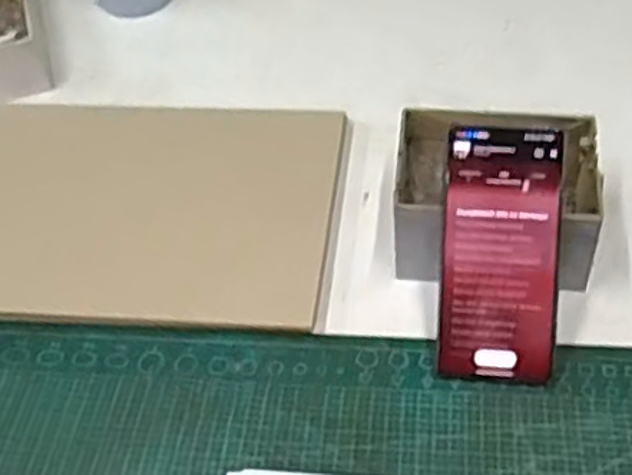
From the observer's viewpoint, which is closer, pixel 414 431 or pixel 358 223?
pixel 414 431

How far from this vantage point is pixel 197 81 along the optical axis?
0.77 m

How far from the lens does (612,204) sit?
621mm

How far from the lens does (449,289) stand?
531mm

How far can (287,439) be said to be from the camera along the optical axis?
53.2 cm

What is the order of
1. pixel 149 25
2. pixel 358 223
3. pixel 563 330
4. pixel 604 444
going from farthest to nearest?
pixel 149 25, pixel 358 223, pixel 563 330, pixel 604 444

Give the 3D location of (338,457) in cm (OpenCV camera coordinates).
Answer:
(1.5, 13.3, 51.9)

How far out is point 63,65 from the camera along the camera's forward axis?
0.79 meters

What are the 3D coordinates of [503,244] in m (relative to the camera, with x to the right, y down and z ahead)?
(0.119, 0.005, 0.520)

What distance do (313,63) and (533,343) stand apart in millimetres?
376

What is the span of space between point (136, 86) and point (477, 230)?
0.39 meters

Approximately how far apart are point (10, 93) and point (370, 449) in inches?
18.03

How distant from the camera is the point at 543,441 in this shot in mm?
511

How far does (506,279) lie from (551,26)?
35.9cm

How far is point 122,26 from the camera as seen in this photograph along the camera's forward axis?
2.708 feet

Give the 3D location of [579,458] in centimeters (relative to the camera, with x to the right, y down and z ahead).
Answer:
(15.8, 13.2, 50.1)

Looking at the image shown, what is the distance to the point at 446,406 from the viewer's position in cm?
53.3

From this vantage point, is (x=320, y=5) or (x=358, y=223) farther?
(x=320, y=5)

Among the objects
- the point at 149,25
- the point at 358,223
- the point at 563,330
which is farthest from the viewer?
the point at 149,25

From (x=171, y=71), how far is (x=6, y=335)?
299 mm

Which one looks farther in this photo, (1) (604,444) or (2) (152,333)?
(2) (152,333)

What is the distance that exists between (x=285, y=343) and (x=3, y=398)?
0.19 m

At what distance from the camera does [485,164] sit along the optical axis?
51.2cm
